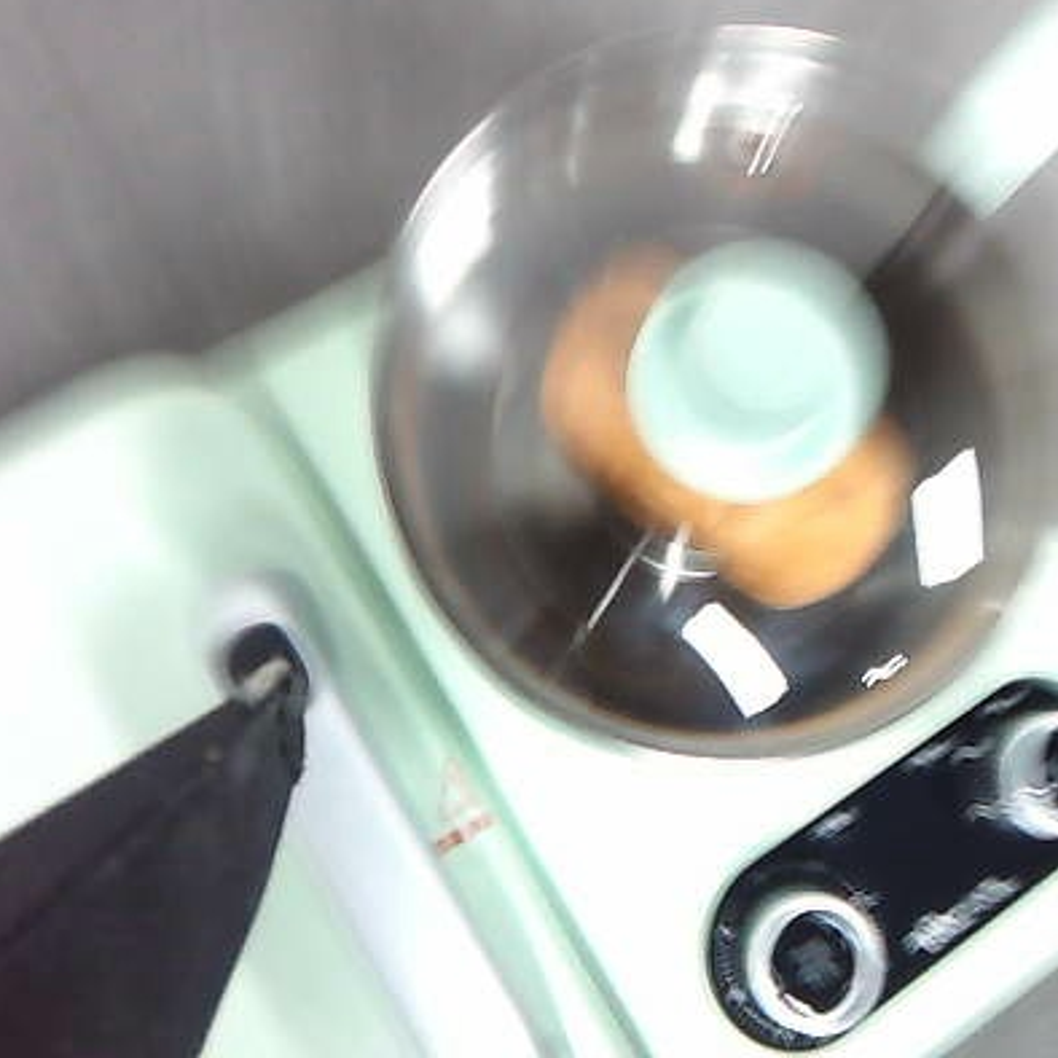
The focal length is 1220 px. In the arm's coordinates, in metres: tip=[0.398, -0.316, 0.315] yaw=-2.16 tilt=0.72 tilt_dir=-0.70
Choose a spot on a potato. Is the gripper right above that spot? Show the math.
Potato: at (849, 533)
Going straight down, the gripper lands at: (624, 809)
Gap right in the image: about 0.048 m
Gap up in the image: about 0.057 m
Image right, in the arm's axes = (cos(yaw), sin(yaw)) = (cos(-2.16), sin(-2.16)) = (-0.556, -0.831)
Image up, in the arm's axes = (-sin(yaw), cos(yaw)) = (0.831, -0.556)
Move = gap right * image right + gap up * image up = 0.048 * (-0.556, -0.831) + 0.057 * (0.831, -0.556) = (0.021, -0.072) m
New position = tip + move = (0.398, -0.316) + (0.021, -0.072) = (0.419, -0.388) m
Distance to move = sqrt(0.021^2 + (-0.072)^2) = 0.075 m
Lined up (within 0.02 m)? 0.075 >= 0.02, so no
